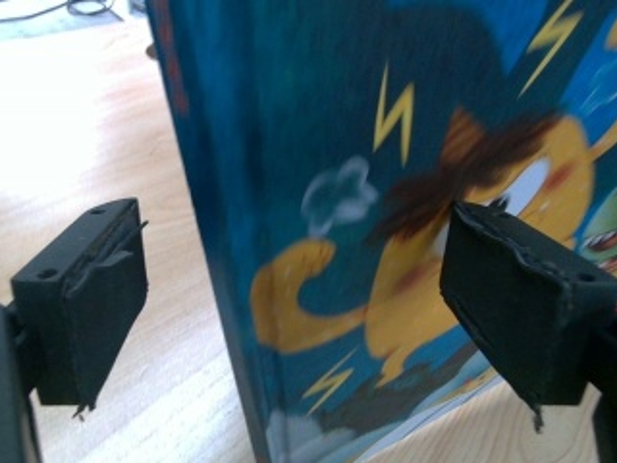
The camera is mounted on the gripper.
Prompt: Give a pixel on a book, and its distance along the optical axis in centimeters.
Response: x=400, y=145, 9.6 cm

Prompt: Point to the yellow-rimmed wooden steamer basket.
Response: I don't see the yellow-rimmed wooden steamer basket anywhere in the frame.

